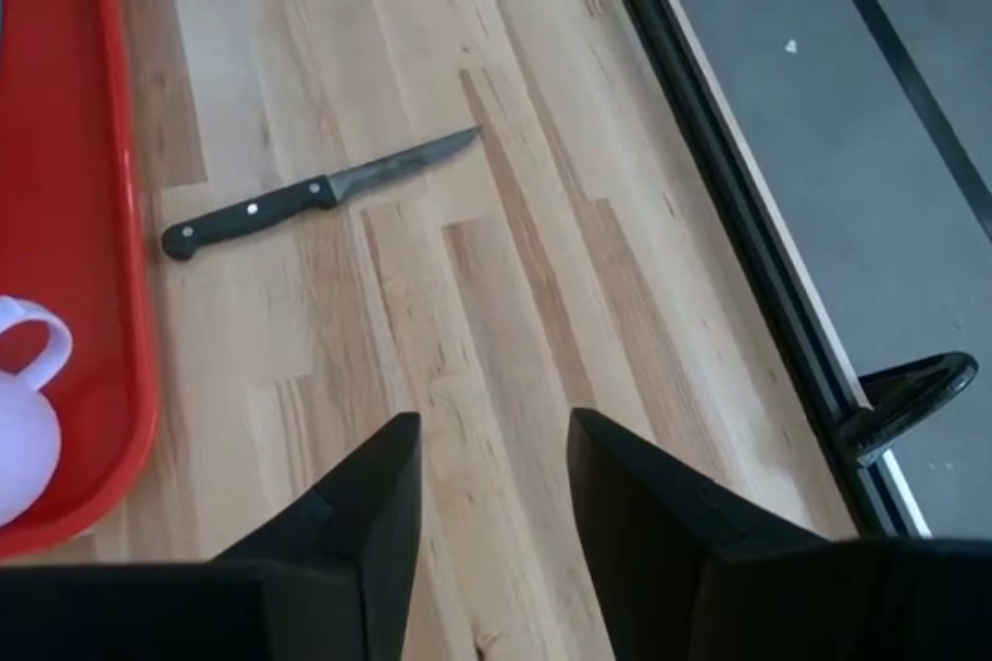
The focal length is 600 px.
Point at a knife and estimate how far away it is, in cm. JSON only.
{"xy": [324, 191], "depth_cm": 36.6}
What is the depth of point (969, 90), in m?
1.592
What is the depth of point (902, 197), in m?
1.466
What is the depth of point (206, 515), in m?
0.314
